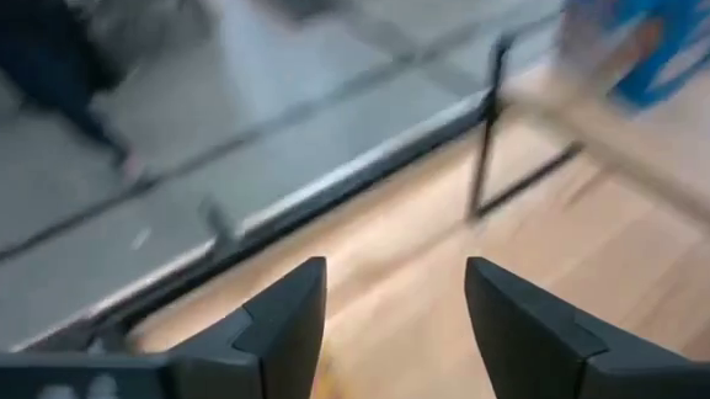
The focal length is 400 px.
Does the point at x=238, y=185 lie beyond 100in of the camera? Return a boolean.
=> False
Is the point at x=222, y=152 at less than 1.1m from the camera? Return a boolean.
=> False
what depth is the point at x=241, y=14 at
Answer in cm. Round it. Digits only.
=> 271
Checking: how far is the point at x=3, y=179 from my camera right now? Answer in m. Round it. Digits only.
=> 1.86
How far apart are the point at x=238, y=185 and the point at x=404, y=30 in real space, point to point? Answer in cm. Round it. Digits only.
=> 141
